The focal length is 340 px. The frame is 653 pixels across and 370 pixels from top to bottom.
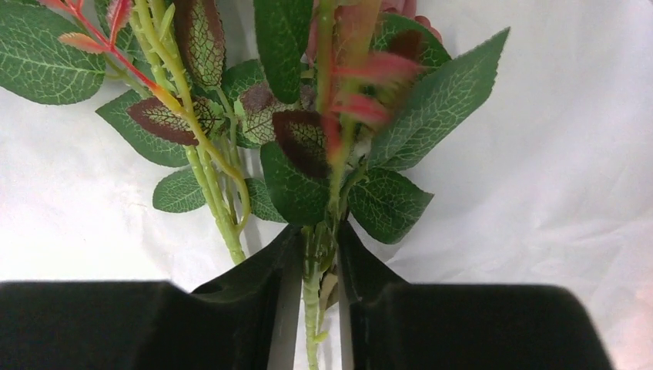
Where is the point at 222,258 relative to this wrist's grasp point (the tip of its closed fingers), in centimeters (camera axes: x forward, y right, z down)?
(1.9, -4.9, 1.9)

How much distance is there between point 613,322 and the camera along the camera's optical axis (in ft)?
0.612

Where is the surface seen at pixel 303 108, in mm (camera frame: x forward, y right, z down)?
(100, -9, -22)

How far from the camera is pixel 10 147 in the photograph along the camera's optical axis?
0.448ft

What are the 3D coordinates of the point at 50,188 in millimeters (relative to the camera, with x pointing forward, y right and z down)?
(147, -125, 2)

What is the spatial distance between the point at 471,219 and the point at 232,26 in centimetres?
13.0

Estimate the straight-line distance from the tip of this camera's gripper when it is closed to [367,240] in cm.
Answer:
2.7

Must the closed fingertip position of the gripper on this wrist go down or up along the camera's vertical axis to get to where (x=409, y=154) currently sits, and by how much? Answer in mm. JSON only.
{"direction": "up", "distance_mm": 28}

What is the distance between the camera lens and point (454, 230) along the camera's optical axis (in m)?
0.160

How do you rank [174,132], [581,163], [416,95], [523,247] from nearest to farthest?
[416,95] < [174,132] < [581,163] < [523,247]

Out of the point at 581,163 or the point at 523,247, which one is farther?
the point at 523,247

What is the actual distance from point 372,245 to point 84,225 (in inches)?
5.41

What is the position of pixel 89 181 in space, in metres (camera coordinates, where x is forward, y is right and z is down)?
(0.146, -0.107, -0.001)

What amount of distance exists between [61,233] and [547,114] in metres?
0.223

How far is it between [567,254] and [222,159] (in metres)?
0.172

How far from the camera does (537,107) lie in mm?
131

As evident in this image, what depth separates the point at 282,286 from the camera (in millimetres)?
80

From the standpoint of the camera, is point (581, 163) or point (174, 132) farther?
point (581, 163)

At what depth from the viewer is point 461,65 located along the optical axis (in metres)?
0.080

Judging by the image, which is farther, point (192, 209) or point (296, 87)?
point (192, 209)

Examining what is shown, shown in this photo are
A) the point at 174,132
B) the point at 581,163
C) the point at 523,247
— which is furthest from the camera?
the point at 523,247

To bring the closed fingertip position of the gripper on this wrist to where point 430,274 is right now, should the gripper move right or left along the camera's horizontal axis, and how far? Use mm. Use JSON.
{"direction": "right", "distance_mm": 57}

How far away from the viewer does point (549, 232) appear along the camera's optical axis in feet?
0.531

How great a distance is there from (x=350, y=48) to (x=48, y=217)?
160 millimetres

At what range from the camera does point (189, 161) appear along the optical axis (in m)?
0.135

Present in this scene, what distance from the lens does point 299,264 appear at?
4.46 inches

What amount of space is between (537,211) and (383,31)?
117 millimetres
